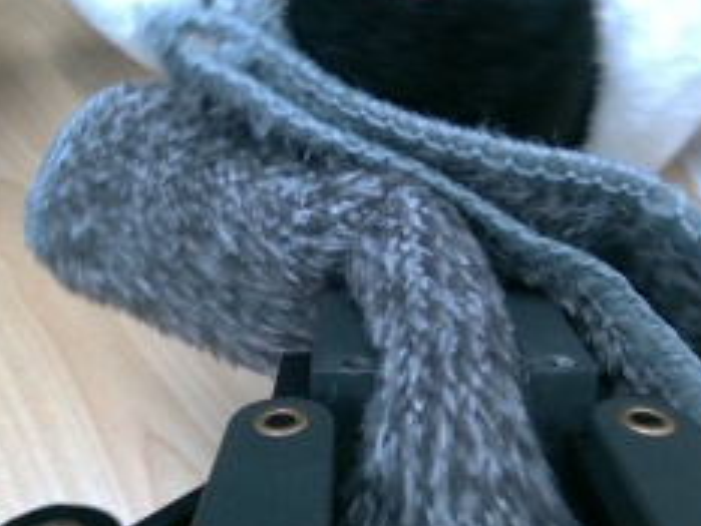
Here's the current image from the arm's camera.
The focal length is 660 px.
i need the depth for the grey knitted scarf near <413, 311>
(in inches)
3.2 inches
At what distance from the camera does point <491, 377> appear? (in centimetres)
7.4 centimetres
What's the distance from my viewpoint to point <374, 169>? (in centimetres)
10.0 centimetres
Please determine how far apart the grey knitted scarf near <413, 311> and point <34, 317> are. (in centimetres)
17.3 centimetres
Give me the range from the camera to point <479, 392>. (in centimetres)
7.2 centimetres
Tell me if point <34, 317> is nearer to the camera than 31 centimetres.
yep
